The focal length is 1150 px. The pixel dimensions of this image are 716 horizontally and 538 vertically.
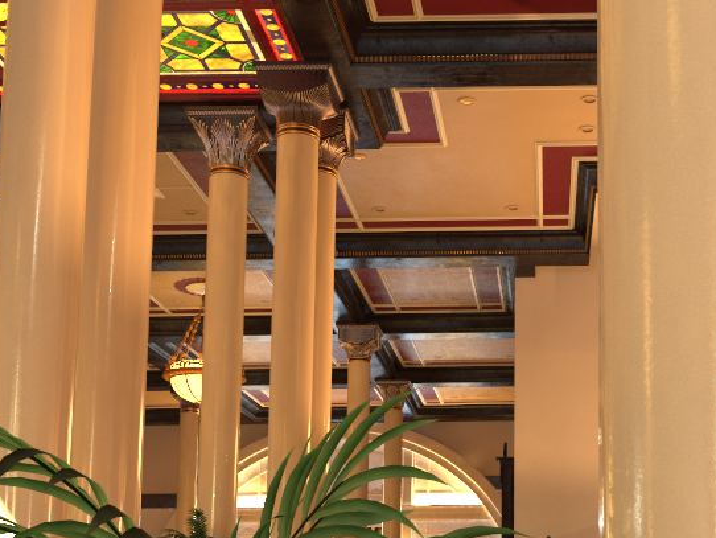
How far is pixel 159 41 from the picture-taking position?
644 centimetres

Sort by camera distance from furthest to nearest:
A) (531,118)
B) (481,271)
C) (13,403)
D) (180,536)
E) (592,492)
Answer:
(481,271) > (592,492) > (531,118) > (180,536) > (13,403)

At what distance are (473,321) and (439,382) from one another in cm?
396

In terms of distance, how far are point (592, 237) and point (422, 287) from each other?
10.0 feet

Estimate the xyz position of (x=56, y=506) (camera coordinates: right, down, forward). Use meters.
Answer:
(-1.21, 0.98, 4.85)

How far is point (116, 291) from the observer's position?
5896 mm

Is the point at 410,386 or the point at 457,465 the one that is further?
the point at 457,465

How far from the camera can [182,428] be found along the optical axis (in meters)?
22.7

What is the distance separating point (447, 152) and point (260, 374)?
11.1m

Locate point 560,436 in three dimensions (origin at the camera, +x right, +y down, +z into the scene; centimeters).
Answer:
(270, 220, 1512)

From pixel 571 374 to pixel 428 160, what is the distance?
402cm

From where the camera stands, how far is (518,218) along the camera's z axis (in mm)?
14525

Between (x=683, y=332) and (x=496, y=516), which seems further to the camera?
(x=496, y=516)

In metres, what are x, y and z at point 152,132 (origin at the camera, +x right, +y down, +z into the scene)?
(-1.02, -0.65, 6.26)

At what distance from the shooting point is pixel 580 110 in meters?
11.7

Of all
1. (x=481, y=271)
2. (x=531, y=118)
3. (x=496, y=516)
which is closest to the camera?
(x=531, y=118)

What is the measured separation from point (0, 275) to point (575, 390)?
11.2 meters

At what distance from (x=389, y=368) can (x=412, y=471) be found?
2035cm

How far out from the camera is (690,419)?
1.11 metres

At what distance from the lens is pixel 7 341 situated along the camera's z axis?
4977mm

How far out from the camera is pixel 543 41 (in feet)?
33.4

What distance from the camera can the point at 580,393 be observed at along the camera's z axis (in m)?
15.3

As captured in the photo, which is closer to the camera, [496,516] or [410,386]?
[410,386]
